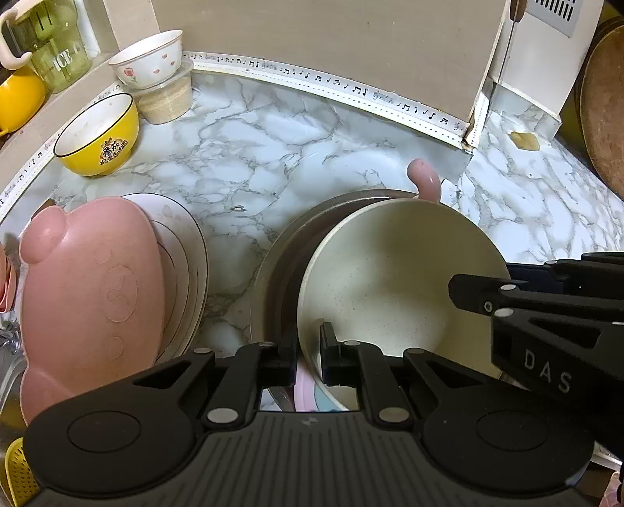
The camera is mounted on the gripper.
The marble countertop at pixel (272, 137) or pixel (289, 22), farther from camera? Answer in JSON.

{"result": "marble countertop at pixel (272, 137)"}

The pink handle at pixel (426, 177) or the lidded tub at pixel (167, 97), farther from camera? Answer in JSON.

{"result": "lidded tub"}

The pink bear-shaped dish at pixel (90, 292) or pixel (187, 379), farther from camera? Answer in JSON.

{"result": "pink bear-shaped dish at pixel (90, 292)"}

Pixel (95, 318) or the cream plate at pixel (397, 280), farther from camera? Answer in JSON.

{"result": "pixel (95, 318)"}

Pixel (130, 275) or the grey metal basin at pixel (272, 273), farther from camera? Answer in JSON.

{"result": "pixel (130, 275)"}

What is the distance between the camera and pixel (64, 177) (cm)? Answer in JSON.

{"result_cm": 32.4}

